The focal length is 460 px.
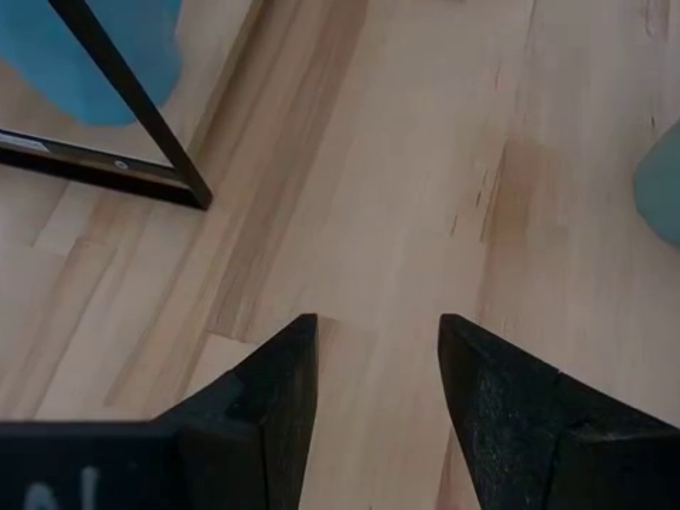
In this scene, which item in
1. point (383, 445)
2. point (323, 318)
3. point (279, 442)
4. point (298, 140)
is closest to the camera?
point (279, 442)

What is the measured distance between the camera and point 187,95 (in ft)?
0.817

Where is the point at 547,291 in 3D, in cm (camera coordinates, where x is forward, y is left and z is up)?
(25.4, -11.6, -2.0)

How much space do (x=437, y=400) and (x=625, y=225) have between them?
15.3 cm

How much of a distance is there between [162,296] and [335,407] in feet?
0.374

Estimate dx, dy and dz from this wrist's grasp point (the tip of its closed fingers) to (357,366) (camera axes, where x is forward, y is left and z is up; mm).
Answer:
(133, 2, -39)

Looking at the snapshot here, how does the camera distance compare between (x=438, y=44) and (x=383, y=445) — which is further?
(x=438, y=44)

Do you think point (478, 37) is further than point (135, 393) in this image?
Yes

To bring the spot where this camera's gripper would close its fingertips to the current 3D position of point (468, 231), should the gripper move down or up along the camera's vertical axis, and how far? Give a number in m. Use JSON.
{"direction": "up", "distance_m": 0.034}

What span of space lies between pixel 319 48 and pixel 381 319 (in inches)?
7.60

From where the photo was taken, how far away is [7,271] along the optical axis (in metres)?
0.265

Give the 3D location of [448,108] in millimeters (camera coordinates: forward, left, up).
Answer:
(298, -71, 95)

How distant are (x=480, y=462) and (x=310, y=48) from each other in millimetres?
299

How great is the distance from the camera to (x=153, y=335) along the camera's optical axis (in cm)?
25.1

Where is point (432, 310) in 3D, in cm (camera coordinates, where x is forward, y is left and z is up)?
(25.2, -5.1, -3.1)

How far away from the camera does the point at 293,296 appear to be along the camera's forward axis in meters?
0.256

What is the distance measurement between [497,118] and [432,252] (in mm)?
104

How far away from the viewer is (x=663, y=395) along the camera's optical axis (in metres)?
0.234

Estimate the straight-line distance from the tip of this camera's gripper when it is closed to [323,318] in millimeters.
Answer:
145

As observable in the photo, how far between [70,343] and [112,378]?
33 millimetres

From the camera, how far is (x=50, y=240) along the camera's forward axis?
272 millimetres

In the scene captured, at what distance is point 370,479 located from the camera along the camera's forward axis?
0.733 ft

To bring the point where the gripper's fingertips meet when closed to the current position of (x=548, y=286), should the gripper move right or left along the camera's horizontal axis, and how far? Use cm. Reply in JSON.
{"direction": "right", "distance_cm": 10.6}

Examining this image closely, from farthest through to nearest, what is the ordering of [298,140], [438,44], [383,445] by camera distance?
[438,44] → [298,140] → [383,445]

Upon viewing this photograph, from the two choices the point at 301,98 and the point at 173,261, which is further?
the point at 301,98

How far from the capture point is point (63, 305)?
0.258 meters

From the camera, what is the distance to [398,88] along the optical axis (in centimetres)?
30.4
